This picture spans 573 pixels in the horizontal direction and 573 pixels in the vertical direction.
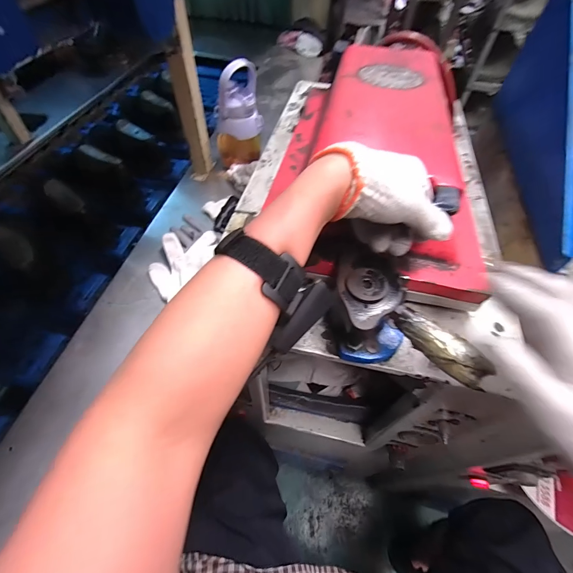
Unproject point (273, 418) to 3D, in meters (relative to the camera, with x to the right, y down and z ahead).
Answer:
(-0.028, 0.282, 0.658)

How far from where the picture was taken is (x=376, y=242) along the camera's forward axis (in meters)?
0.30

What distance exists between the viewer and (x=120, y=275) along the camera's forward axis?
1.925 ft

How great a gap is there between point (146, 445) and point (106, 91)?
132.4 cm

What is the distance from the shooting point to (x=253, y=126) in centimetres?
72.3

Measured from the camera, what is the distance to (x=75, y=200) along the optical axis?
60.7 cm

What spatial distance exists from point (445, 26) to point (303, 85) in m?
1.26

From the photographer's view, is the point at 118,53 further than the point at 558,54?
Yes

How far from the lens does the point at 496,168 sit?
24.62 inches

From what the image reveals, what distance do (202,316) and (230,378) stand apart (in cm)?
4.8

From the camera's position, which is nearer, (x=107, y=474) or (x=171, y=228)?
(x=107, y=474)

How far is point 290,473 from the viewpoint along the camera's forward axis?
39.44 inches

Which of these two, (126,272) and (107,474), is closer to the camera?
(107,474)

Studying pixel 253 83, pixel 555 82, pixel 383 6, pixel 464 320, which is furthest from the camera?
pixel 383 6

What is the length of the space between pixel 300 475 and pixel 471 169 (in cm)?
98.6

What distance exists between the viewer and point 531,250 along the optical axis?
0.47m

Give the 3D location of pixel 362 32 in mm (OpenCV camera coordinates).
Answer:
(338, -1129, 1367)

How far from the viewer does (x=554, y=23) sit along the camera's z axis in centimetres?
53.3

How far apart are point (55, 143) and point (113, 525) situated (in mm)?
1083

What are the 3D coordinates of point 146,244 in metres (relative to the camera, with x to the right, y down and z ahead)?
(-0.280, -0.084, 0.617)

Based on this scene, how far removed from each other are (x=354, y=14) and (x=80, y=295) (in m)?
1.56

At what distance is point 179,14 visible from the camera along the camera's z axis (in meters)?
0.54

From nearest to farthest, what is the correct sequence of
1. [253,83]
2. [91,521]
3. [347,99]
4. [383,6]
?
[91,521], [347,99], [253,83], [383,6]
